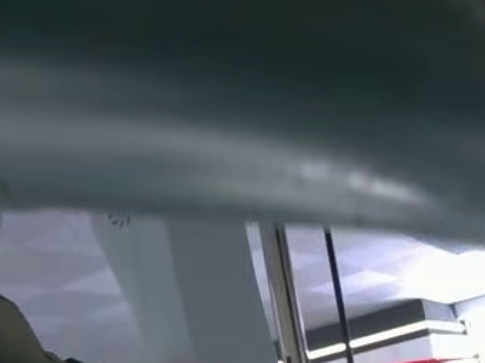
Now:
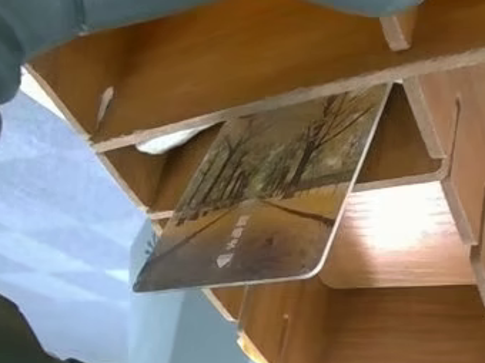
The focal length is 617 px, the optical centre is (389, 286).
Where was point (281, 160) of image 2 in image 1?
out of view
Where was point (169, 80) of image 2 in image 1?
out of view
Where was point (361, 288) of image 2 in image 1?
out of view
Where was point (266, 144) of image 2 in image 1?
out of view
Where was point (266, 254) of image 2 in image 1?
out of view
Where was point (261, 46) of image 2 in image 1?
out of view
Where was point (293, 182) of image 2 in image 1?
out of view
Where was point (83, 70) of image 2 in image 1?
out of view
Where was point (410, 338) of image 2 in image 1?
out of view
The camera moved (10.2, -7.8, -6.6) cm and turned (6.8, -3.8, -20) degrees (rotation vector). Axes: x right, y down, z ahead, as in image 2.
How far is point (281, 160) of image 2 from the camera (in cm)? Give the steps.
In image 1: out of view, so can't triangulate
Estimated depth ~ 14.1 cm
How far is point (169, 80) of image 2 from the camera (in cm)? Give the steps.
In image 1: out of view, so can't triangulate
Estimated depth ~ 15.7 cm
